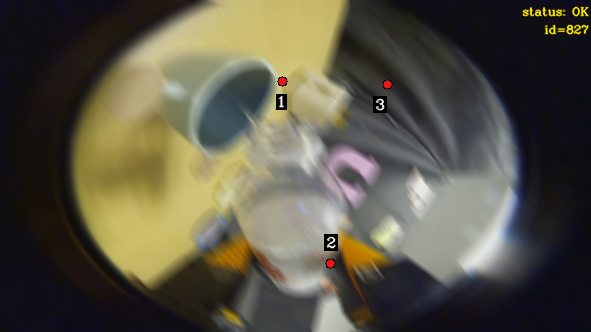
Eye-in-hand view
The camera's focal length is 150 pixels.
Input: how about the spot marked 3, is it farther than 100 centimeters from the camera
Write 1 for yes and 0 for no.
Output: 0
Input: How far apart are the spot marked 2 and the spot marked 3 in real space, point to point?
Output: approximately 97.5 centimeters
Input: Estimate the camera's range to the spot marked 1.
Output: approximately 32.2 centimeters
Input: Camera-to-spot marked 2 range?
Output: approximately 10.2 centimeters
